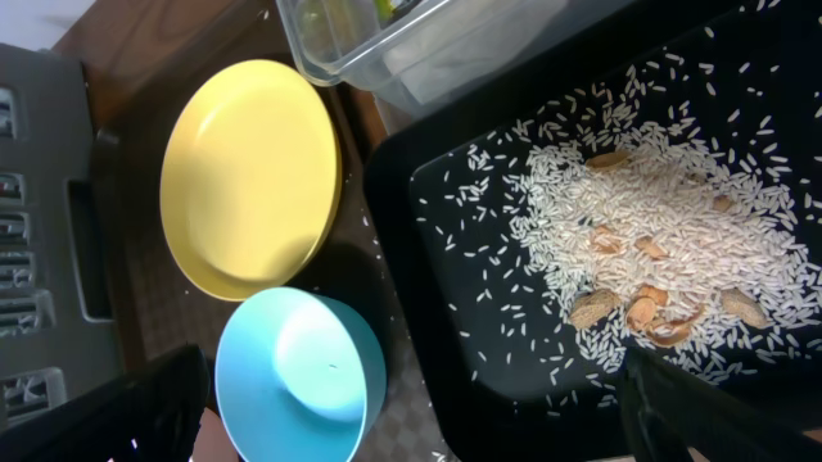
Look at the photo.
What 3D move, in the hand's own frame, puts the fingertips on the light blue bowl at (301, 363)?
left 77 mm, down 140 mm and forward 159 mm
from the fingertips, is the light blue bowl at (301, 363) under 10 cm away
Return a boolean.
false
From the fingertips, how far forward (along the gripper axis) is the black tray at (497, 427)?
98 mm
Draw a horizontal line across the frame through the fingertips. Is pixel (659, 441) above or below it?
below
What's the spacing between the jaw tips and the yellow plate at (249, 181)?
277 mm
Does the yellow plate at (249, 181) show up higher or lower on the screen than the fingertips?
higher
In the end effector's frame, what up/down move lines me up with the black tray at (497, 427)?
down 132 mm
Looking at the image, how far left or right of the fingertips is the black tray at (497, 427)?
right 51 mm
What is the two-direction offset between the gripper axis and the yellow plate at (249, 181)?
left 127 mm and down 32 mm
